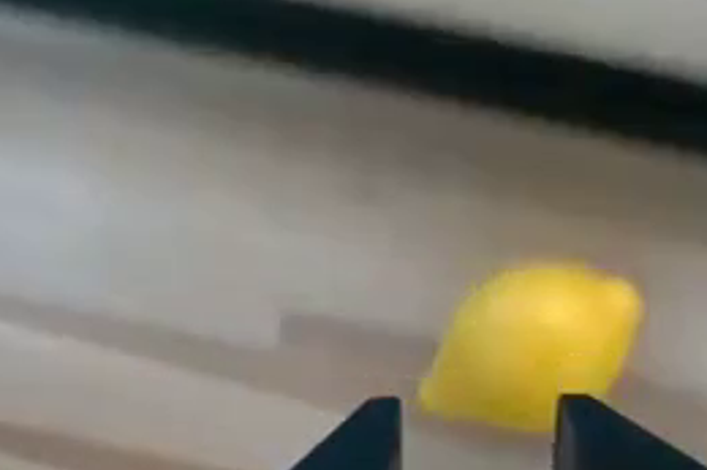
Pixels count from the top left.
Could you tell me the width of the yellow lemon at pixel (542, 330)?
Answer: Roughly 1.8in.
